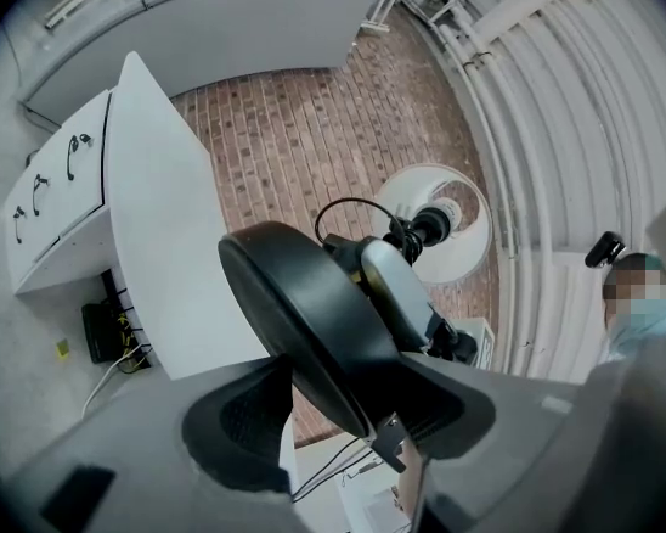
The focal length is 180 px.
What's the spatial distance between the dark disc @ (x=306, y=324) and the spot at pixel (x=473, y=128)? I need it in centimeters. Approx. 186.4 centimeters
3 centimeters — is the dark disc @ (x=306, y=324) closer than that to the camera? No
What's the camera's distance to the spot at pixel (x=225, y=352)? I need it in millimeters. Approx. 435 millimeters
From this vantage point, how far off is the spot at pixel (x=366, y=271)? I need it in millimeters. Approx. 115 millimeters
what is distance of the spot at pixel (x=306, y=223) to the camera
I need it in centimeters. Approx. 84.2 centimeters
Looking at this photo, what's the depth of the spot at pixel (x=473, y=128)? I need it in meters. Approx. 1.029 meters
